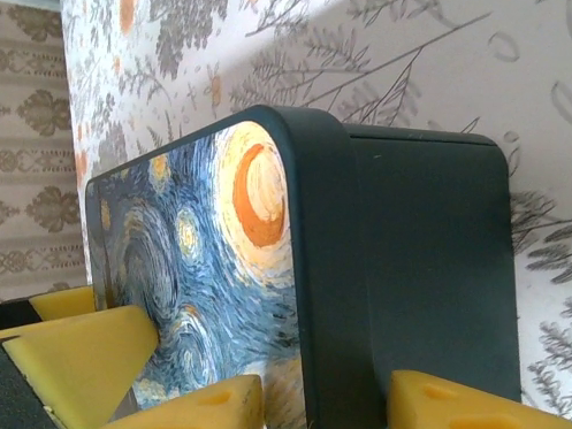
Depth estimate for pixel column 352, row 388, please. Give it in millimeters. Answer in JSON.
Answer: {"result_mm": 84}
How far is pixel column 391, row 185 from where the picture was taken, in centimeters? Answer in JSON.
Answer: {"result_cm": 9.8}
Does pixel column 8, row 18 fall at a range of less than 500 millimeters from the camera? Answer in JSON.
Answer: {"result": false}
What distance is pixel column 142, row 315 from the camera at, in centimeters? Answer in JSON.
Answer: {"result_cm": 14.6}
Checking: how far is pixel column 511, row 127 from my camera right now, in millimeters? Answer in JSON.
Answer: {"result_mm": 120}
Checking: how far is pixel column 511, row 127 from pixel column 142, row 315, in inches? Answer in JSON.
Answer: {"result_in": 4.9}
